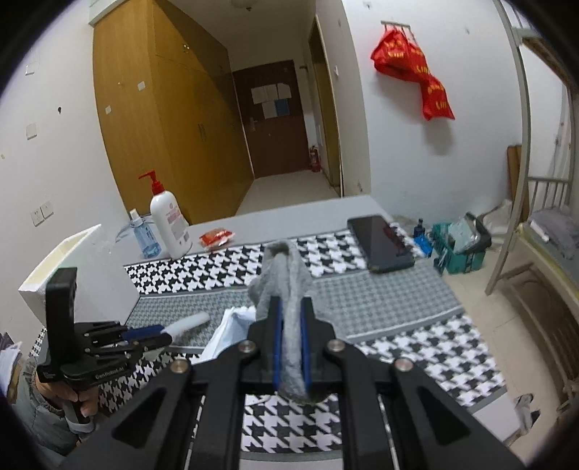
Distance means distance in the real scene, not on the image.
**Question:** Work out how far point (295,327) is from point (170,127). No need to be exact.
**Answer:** Just about 1707 millimetres.

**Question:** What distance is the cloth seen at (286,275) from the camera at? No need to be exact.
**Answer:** The cloth seen at (286,275) sits about 123 millimetres away.

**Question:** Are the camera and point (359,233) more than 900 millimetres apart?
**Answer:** No.

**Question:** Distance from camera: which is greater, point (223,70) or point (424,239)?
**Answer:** Point (223,70) is more distant.

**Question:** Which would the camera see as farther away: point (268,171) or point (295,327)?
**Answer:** Point (268,171) is further away.

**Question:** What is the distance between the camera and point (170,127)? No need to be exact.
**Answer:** Depth: 1263 millimetres.

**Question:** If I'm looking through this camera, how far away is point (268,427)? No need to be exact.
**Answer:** Looks like 156 millimetres.

